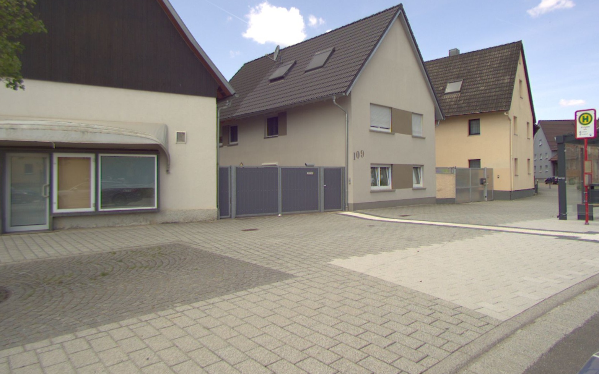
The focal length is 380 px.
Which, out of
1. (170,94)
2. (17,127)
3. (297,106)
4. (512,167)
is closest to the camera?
(17,127)

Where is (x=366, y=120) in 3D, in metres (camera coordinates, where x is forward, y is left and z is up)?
(15.98, -2.85, 2.72)

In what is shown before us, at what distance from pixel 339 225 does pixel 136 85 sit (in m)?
7.31

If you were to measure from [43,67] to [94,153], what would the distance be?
100.0 inches

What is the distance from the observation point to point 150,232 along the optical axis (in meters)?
9.75

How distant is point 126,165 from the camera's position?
11075mm

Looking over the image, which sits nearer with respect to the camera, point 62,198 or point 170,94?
point 62,198

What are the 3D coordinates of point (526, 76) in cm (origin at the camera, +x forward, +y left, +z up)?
(2609, -1585, 743)

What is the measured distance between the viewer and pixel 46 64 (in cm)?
1020

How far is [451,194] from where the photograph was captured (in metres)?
20.4

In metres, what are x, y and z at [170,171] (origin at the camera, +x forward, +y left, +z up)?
(11.87, 4.03, 0.47)

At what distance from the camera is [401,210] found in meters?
15.4

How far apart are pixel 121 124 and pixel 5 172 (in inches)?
120

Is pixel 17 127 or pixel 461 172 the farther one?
pixel 461 172

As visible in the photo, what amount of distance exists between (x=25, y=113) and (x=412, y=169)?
1540 cm

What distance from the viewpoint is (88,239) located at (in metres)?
8.69

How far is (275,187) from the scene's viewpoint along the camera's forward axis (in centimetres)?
1415

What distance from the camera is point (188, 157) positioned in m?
12.2

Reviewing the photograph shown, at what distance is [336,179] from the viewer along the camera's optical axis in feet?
51.0

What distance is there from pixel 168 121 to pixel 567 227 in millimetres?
11383

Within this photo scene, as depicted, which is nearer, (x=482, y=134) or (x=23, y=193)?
(x=23, y=193)

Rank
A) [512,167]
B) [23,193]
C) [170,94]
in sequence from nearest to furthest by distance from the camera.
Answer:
[23,193] → [170,94] → [512,167]

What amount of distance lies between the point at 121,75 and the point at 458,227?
10.4m
